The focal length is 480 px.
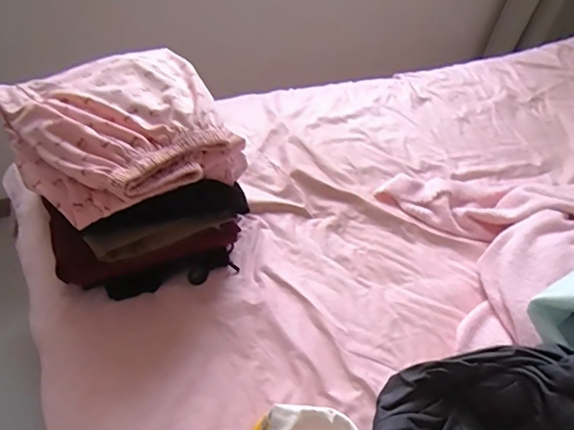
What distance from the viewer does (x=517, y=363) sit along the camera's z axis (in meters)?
0.520

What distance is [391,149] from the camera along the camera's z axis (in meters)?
0.942

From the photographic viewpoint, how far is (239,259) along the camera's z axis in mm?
717

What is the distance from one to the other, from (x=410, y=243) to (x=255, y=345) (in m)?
0.317

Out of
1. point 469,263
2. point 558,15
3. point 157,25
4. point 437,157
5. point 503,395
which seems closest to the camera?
point 503,395

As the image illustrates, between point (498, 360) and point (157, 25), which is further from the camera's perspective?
point (157, 25)

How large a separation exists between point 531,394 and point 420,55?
63.51 inches

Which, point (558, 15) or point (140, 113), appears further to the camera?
point (558, 15)

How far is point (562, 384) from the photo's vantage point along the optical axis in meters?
0.474

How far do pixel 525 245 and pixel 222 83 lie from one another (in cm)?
110.8

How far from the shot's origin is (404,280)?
2.381 ft

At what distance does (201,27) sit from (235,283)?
91.5cm

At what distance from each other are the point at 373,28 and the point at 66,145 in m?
1.484

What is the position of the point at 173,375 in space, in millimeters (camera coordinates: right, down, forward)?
(-144, 204, 573)

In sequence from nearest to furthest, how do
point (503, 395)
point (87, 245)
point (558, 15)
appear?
point (503, 395) < point (87, 245) < point (558, 15)

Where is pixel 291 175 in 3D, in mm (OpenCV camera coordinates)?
(6, -61, 827)

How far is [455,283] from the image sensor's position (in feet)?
2.380

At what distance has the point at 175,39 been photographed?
1.304 metres

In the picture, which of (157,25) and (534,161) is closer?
(534,161)

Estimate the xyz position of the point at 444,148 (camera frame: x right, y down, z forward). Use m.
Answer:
(0.301, -0.120, 0.966)

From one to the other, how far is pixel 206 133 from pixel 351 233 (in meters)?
0.293

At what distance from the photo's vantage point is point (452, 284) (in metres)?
0.725

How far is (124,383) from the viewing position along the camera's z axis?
56.8 centimetres
